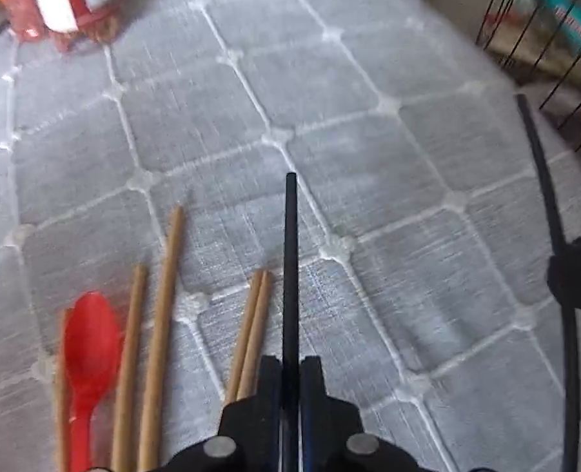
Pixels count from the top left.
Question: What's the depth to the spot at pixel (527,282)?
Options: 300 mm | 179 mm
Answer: 179 mm

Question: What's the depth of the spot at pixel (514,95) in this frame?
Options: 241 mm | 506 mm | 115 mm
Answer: 241 mm

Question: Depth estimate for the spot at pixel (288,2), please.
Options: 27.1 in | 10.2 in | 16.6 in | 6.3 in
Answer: 10.2 in

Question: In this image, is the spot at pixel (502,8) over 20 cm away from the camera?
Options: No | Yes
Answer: Yes

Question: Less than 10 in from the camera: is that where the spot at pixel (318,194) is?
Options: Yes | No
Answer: Yes

